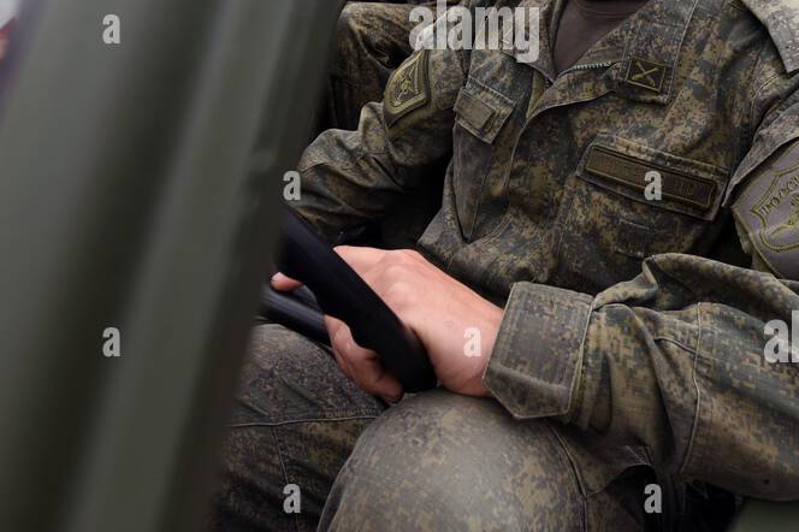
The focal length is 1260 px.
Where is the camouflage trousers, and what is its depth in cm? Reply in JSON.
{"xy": [407, 470], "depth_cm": 94.0}
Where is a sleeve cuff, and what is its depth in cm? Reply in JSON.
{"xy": [538, 350], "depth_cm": 97.7}
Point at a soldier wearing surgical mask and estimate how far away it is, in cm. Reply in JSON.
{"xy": [626, 218], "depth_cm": 115.6}
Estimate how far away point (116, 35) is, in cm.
54.3
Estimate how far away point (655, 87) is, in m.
1.17
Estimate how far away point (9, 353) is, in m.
0.53
